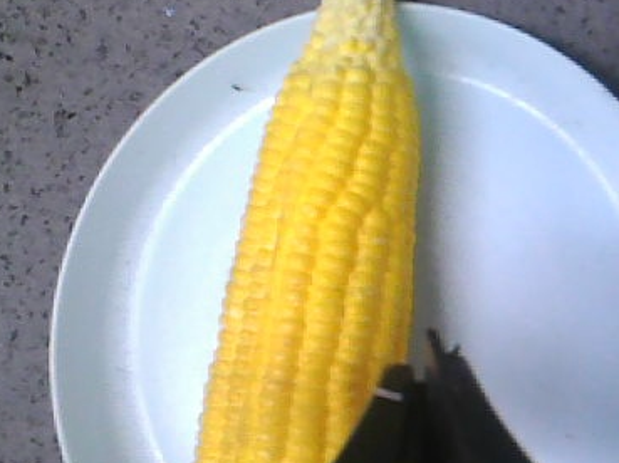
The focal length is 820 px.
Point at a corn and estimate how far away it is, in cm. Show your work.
Location: (314, 322)
Edges: (230, 282), (410, 319)
Size in pixels = √((410 − 230)² + (319 − 282)²) = 184 px
Actual size ≈ 4.6 cm
Distance = focal length × actual size ÷ size in pixels = 820 × 4.6 ÷ 184 = 20.5 cm
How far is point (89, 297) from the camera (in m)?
0.24
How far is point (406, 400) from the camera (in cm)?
9.9
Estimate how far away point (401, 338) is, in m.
0.21
